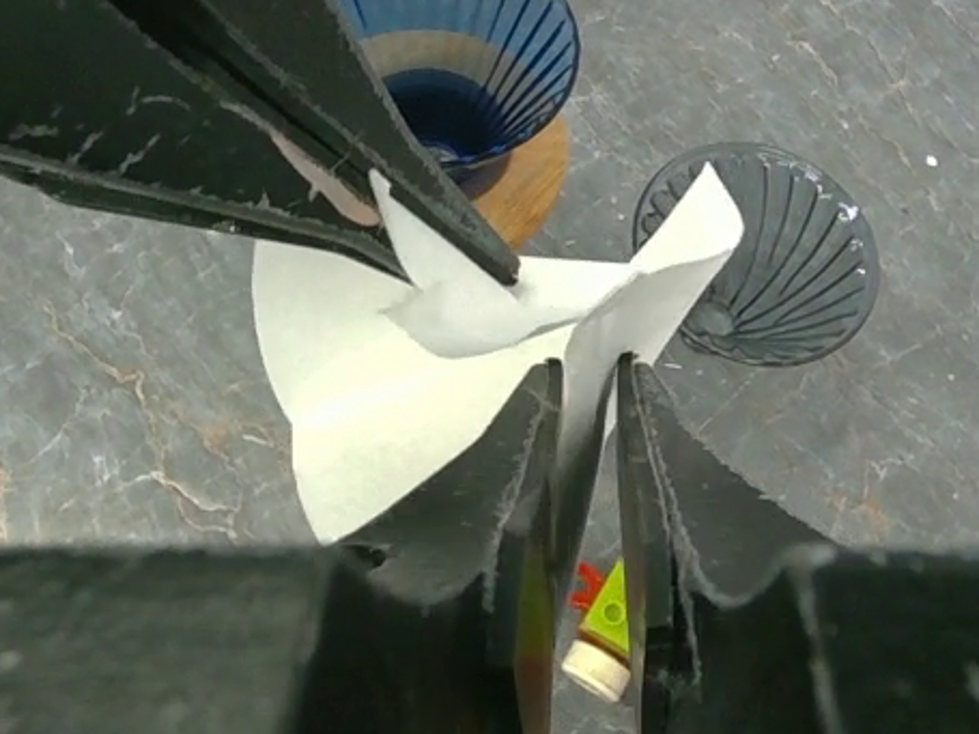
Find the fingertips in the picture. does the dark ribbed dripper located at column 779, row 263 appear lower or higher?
Higher.
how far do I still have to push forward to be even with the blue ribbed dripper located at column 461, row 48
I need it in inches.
7.4 inches.
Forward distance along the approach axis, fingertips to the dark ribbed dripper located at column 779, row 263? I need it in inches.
8.1 inches.
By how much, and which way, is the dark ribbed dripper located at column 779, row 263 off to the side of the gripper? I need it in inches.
Right: 3.4 inches.
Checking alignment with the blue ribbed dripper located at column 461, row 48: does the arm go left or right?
Left.
